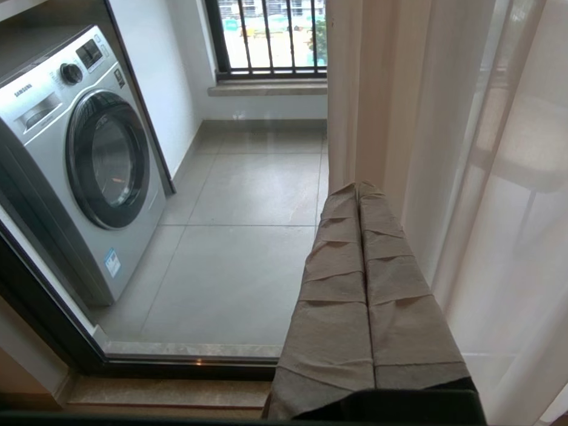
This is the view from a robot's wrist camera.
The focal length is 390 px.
Operator: Please report the distance between the lens and pixel column 206, row 96. (Unit: centimeters) A rough figure will do. Spell it out.
Robot: two hundred eight centimetres
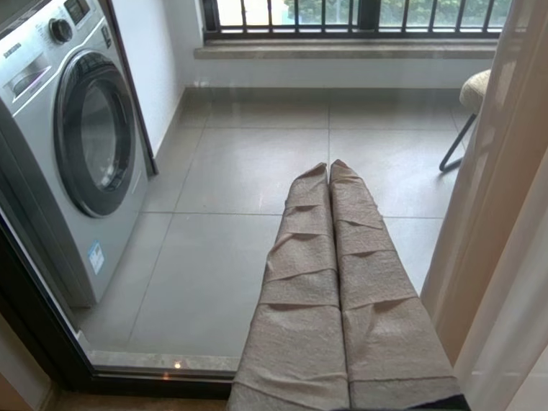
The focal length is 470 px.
Operator: Please report the distance between the lens and pixel column 426, row 173. (Unit: centimeters) A rough figure will do. Spell it out.
Robot: one hundred seventy-one centimetres
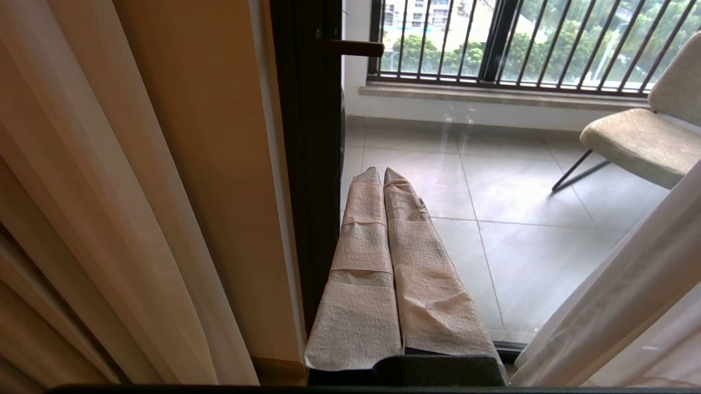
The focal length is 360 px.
Operator: Please report the distance between the lens and pixel column 529, row 276. (Unit: centimeters) A rough figure will do. Spell it out.
Robot: one hundred forty-six centimetres
